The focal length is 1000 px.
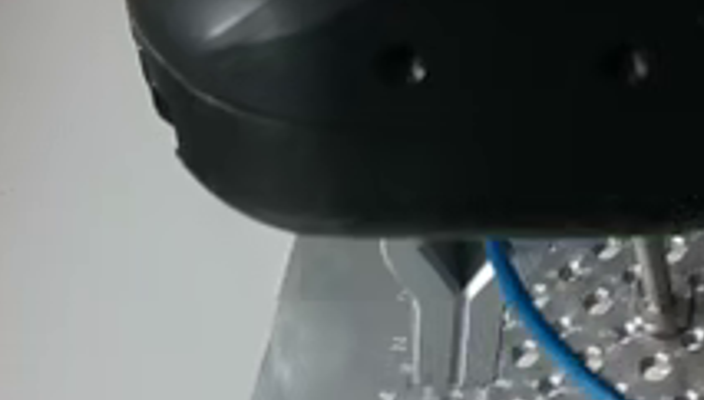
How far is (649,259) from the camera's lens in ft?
0.900

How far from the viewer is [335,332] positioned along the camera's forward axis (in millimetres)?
342

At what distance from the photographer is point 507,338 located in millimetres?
318

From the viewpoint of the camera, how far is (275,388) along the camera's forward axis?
1.113 feet

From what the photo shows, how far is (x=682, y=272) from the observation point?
1.007 feet

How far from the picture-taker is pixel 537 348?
1.029 ft

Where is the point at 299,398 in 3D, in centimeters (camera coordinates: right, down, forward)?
(-1.8, 6.7, 33.4)

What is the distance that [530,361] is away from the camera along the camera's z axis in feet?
1.034

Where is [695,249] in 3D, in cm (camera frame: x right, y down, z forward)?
(10.6, 1.5, 30.9)

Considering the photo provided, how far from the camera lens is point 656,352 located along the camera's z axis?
29.9cm

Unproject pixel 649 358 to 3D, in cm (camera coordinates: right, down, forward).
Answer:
(9.0, 4.8, 29.9)

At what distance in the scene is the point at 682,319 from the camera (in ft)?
0.977
